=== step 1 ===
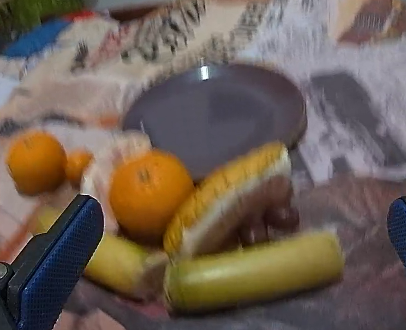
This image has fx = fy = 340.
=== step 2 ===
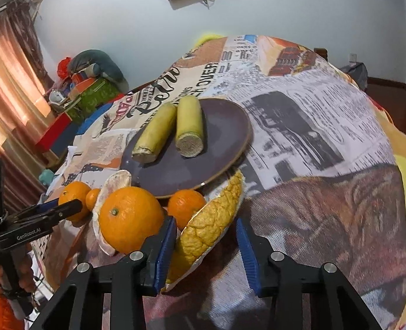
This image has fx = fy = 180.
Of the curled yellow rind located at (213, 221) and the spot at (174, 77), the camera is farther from the spot at (174, 77).
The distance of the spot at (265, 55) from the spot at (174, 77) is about 0.285 meters.
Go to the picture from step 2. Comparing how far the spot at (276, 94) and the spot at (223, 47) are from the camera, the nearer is the spot at (276, 94).
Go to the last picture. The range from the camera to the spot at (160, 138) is 0.252 meters.
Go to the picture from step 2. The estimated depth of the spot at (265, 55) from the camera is 0.442 meters.
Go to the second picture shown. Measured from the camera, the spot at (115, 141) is 0.329 meters away.
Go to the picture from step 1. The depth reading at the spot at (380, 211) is 0.244 meters.
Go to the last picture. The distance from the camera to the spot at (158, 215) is 0.154 meters.
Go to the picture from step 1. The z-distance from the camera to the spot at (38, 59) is 0.959 meters.
